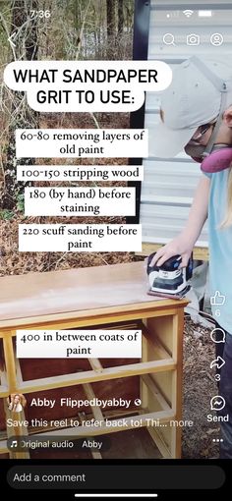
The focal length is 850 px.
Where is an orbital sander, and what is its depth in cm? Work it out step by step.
Position in the image: (169, 277)
Opposite edges: (148, 278), (191, 276)
Apparent span = √((191 - 148)² + (278 - 276)²) = 43 px
Physical span ≈ 13.0 cm
Distance from the camera = focal length × physical span / apparent span = 850 × 13.0 / 43 = 257.0 cm
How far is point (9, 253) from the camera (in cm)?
256.1
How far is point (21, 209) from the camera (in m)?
2.524
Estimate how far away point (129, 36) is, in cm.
242.2
